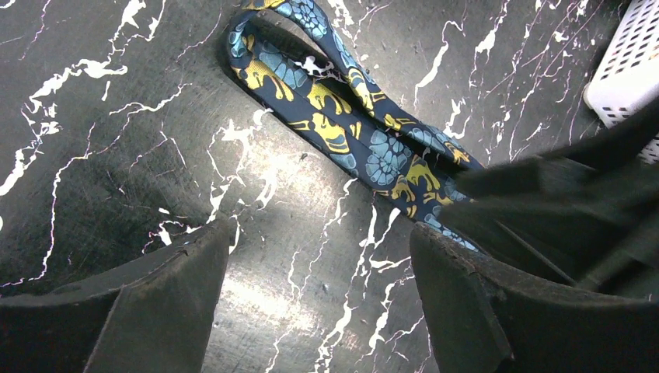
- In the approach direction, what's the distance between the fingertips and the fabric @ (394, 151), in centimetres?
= 10.2
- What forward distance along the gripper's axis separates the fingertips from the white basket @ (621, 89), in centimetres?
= 18.7
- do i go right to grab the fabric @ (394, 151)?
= Yes.
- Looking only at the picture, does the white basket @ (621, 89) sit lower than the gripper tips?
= No.
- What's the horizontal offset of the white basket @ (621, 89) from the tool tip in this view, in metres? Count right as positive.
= 0.279
